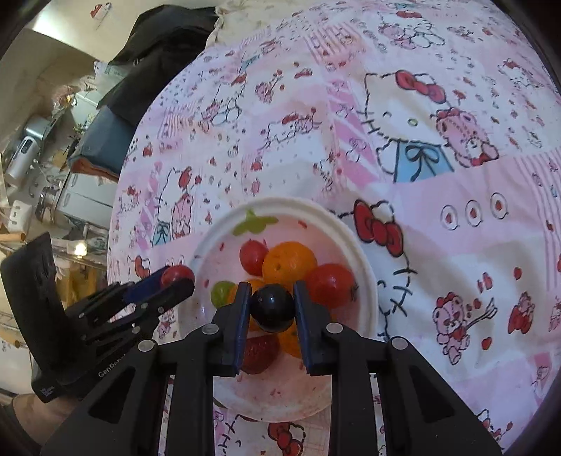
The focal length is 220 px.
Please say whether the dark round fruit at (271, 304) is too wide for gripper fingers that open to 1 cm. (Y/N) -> Y
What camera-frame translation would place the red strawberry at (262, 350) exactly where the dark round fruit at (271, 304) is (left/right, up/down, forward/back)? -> right by 0.8 cm, up by 6.0 cm and back by 5.5 cm
